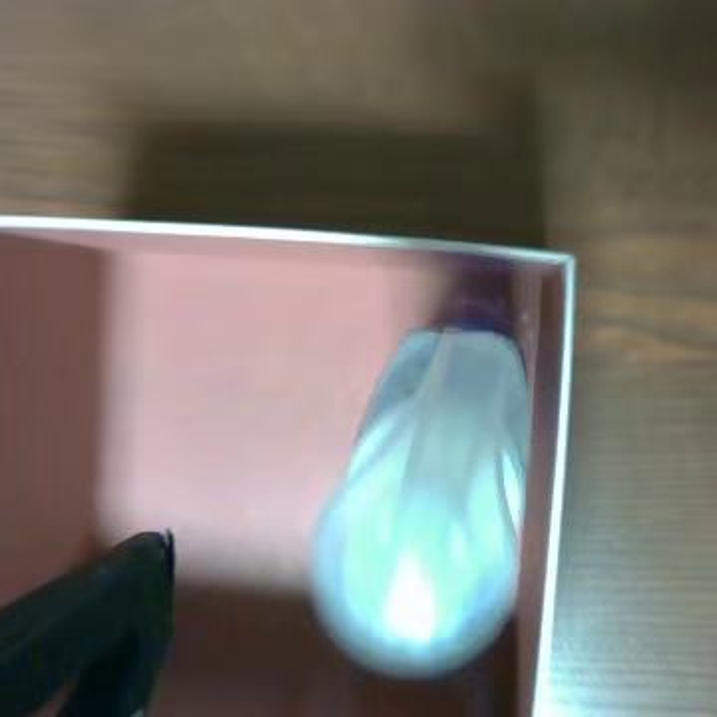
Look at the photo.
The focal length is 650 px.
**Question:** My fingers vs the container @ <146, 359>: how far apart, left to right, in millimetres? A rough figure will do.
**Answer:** left: 136

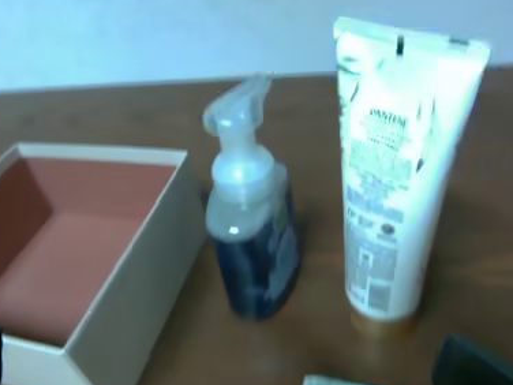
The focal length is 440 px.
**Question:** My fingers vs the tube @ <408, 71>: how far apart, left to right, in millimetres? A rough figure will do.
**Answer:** right: 83

